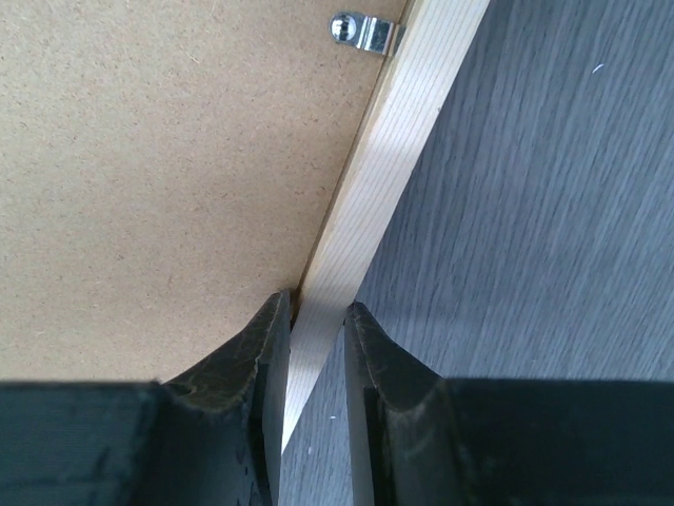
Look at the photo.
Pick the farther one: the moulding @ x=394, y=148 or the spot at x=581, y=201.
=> the spot at x=581, y=201
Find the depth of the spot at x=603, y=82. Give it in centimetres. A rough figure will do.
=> 13 cm
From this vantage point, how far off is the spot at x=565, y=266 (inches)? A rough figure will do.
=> 6 in
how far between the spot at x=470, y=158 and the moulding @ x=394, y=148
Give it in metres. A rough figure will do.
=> 0.03 m
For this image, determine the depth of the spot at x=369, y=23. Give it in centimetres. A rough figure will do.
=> 12 cm
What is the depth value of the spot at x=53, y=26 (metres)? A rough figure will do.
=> 0.11 m
